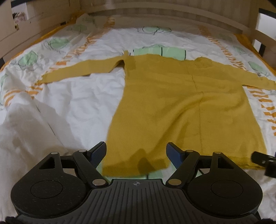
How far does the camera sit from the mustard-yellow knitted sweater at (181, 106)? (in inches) 9.6
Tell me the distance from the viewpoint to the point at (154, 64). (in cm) 40.1
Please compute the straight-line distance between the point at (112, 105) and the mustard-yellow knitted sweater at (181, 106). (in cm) 14.5
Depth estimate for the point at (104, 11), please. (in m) 0.933
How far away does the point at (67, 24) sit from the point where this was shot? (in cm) 71.6
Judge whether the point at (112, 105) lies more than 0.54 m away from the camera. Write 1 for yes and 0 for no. 0
